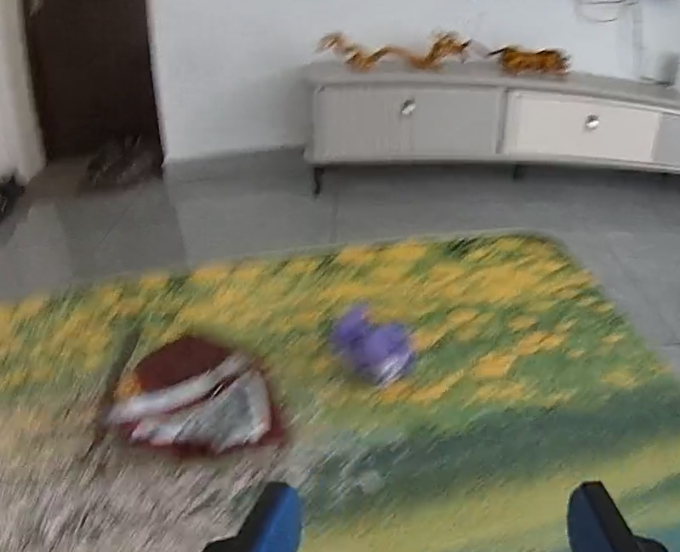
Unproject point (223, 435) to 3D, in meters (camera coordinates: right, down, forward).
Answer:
(-0.065, 0.084, 0.271)

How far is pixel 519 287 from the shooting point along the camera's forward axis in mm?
406

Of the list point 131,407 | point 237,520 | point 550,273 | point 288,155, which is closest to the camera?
point 237,520

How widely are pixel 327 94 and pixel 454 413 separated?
4.732 feet

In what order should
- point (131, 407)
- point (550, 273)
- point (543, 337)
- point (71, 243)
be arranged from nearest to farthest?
point (131, 407)
point (543, 337)
point (550, 273)
point (71, 243)

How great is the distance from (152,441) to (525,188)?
174.1 centimetres

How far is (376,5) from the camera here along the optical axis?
1.666 meters

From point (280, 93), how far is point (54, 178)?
51.73 inches

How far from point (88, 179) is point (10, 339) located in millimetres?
1993

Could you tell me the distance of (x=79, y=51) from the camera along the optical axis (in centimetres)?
227.5

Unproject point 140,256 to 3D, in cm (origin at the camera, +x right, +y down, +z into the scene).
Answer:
(-60.5, -7.3, 150.8)

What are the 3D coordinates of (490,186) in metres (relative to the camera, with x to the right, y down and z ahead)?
(0.523, -0.327, 1.791)

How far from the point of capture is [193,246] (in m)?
1.526

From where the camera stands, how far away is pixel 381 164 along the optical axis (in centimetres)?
198.7

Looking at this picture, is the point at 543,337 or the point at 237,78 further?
the point at 237,78

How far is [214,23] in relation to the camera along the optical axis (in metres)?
1.718

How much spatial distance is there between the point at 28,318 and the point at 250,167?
1659 millimetres

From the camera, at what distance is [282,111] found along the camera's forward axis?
1.893 meters

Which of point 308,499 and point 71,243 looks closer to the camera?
point 308,499

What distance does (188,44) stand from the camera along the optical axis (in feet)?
5.781

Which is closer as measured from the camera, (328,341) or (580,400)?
(580,400)

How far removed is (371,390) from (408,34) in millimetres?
1692

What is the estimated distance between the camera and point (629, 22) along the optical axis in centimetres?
164.9
